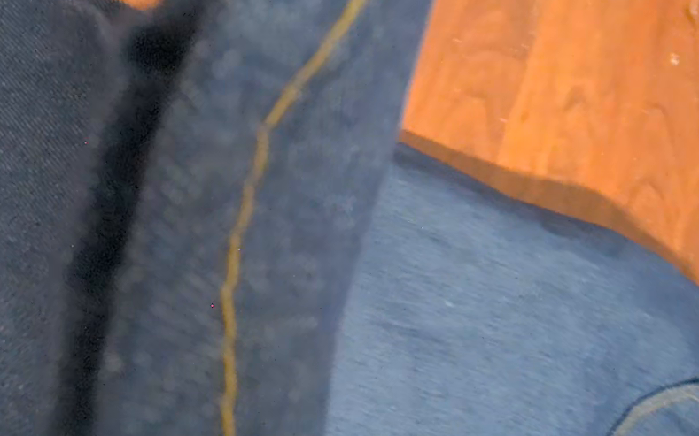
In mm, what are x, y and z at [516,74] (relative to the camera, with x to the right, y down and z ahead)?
(79, -67, 339)

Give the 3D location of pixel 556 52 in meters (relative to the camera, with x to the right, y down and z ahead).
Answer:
(0.101, -0.080, 0.352)

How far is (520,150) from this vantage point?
34.7 centimetres

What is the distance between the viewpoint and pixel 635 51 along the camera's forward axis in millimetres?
385

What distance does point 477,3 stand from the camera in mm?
319

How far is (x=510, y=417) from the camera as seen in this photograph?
0.34m

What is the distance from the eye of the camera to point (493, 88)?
1.086ft

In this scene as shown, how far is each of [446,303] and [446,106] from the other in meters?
0.09

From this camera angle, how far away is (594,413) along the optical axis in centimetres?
37.1

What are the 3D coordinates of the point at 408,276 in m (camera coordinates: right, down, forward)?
(0.024, 0.026, 0.297)

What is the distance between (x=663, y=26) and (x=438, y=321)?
211 mm

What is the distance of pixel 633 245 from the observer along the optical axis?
0.38 m

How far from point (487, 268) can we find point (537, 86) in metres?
0.10

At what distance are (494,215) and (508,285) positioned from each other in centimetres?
3.5

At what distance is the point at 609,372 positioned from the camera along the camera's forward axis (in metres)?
0.37

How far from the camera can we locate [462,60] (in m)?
0.32
